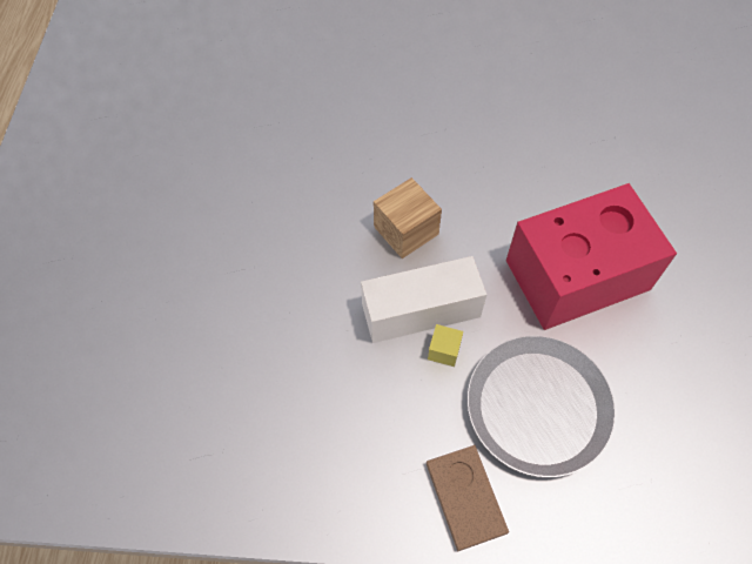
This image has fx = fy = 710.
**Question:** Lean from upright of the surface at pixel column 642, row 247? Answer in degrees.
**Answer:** 90

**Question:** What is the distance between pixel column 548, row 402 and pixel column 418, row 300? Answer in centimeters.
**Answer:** 15.5

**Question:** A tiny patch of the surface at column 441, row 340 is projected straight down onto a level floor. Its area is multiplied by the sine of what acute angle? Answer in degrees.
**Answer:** 90

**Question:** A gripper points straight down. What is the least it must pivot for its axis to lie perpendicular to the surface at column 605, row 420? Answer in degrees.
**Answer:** 44

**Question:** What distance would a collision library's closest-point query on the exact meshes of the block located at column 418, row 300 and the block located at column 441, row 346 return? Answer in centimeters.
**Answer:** 0.7

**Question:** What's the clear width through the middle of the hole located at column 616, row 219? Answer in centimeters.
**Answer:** 3.2

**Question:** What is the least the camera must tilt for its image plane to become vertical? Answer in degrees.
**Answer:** 62

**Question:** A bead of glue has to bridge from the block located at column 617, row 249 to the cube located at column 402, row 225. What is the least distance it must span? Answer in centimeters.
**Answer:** 7.6

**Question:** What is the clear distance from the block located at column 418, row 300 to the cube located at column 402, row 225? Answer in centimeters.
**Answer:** 4.2

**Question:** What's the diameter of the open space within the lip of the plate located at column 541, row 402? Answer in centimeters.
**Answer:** 13.4

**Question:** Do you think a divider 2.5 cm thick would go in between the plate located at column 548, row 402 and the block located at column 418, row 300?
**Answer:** yep

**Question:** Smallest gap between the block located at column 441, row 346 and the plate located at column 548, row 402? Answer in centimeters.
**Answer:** 1.9

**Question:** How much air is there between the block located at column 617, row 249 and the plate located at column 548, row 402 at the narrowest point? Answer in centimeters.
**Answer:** 1.4

